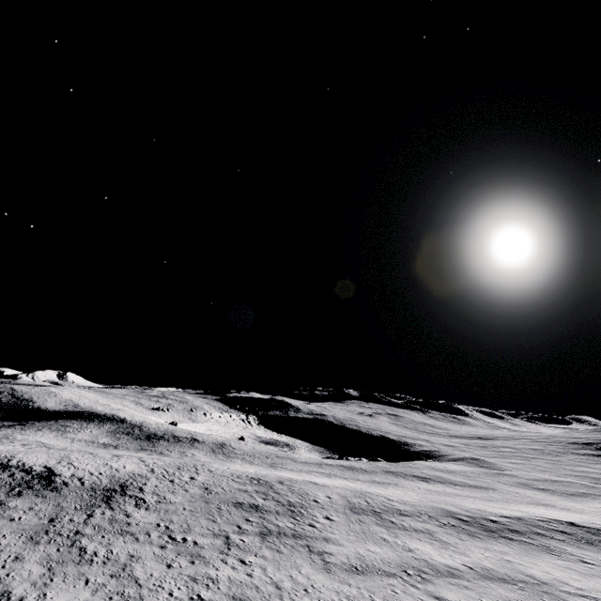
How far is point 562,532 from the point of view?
3266cm

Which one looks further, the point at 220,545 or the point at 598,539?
the point at 598,539

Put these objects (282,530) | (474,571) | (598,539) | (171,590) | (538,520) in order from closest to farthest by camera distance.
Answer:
(171,590)
(474,571)
(282,530)
(598,539)
(538,520)

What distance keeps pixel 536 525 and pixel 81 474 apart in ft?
177

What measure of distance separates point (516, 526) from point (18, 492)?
53.3 m

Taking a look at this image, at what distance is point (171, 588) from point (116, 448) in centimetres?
7104

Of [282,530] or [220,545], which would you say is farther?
[282,530]

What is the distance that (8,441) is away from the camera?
61531 millimetres

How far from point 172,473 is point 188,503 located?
445 inches

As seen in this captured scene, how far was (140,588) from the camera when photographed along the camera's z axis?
17391 mm

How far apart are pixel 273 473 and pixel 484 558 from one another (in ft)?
119

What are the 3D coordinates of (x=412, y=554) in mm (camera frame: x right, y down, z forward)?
(9237, 20908, 24734)

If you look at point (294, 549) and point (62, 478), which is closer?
point (294, 549)

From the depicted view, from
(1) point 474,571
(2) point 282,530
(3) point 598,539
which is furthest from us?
(3) point 598,539

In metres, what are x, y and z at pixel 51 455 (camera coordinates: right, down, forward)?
(-35.44, 22.09, 42.72)

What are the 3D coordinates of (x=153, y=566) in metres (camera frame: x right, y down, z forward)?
(-9.69, 17.55, 19.81)

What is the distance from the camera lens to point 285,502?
35219 millimetres

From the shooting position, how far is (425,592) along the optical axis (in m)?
18.7

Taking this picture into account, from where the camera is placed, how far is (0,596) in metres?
15.8

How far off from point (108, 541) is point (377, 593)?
19.8m

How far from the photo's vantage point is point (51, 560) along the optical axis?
64.5 feet

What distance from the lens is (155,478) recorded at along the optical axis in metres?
38.6

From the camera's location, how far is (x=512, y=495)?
60.7 metres
